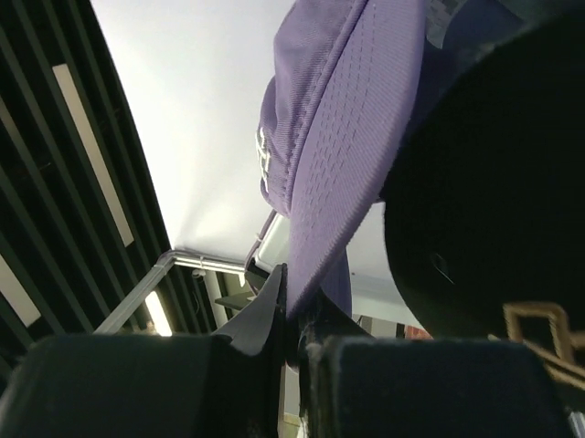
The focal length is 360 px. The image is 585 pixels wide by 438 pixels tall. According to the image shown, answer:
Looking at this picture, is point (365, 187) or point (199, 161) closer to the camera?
point (365, 187)

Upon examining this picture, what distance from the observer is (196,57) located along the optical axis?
762 millimetres

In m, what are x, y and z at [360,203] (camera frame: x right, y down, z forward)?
(0.016, -0.005, 0.088)

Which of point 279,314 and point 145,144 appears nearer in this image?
point 279,314

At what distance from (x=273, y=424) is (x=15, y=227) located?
2251 mm

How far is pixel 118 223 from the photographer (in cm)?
241.8

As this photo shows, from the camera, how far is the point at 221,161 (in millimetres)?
901

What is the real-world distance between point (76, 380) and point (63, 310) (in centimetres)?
263.0

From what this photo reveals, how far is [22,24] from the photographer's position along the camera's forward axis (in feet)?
5.14

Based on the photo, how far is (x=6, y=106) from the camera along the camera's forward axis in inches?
63.30

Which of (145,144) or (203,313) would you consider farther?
(203,313)

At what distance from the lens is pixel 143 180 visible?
2.55 metres

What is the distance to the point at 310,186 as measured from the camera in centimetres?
12.2

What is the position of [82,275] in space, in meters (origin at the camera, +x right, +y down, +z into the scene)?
(-1.313, 0.321, 2.185)

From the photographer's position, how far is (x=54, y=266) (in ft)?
6.59

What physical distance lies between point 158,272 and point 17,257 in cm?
131.8

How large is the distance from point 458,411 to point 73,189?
2296 millimetres
